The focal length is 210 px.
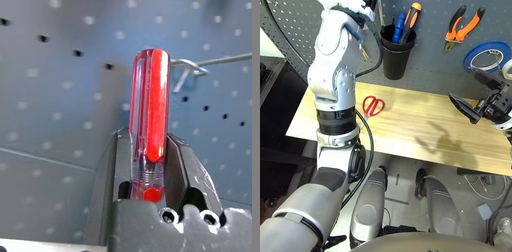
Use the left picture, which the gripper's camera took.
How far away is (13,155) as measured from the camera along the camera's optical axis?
0.15 metres

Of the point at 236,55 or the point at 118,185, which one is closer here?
the point at 118,185

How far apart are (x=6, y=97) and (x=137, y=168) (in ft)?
0.34

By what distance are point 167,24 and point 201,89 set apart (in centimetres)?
6.2

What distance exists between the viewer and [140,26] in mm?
160

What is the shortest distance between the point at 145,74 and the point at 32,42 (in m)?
0.08

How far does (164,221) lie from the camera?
60mm

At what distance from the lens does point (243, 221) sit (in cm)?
6.3

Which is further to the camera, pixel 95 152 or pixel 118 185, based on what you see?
pixel 95 152

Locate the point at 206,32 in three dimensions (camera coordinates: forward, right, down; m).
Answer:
(0.175, 0.069, -0.080)

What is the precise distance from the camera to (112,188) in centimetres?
7.5

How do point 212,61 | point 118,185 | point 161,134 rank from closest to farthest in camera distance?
point 118,185 → point 161,134 → point 212,61

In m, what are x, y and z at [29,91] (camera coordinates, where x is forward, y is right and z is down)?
(0.148, -0.068, -0.024)

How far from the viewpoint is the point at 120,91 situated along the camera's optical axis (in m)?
0.17

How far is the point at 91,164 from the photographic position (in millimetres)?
171

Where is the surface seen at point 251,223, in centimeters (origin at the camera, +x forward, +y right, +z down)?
(6.3, 3.9, 3.1)

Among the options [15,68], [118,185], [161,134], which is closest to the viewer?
[118,185]

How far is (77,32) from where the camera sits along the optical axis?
0.15 m

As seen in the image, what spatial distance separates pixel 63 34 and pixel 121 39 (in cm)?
4.2

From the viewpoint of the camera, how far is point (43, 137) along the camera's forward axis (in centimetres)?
15.6

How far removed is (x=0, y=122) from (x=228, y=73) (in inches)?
7.56

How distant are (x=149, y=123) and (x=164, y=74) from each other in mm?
36
